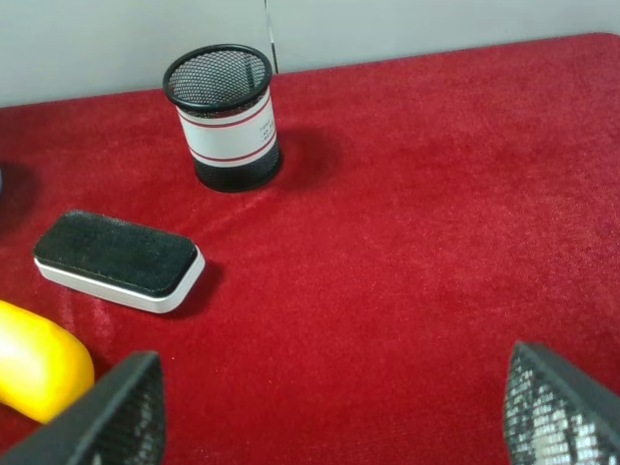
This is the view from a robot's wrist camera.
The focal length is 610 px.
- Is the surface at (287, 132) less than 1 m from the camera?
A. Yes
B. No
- A. Yes
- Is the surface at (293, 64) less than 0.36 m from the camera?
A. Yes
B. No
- B. No
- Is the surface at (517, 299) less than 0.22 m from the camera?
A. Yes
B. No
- B. No
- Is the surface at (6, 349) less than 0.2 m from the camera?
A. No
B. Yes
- A. No
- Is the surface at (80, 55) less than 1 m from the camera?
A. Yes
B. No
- A. Yes
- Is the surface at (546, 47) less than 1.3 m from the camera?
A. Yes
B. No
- A. Yes
